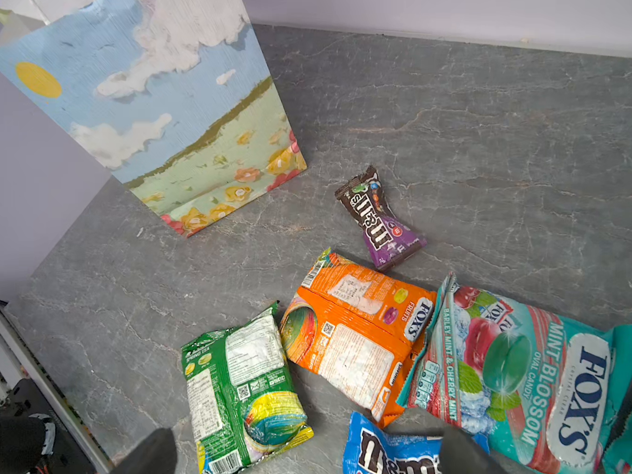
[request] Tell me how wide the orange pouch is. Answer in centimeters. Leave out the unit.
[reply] 13.9
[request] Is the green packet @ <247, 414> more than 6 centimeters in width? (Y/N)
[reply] Y.
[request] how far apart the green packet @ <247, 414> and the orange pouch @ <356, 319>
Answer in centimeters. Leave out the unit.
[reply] 13.8
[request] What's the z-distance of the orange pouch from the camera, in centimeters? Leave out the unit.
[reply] 31.1
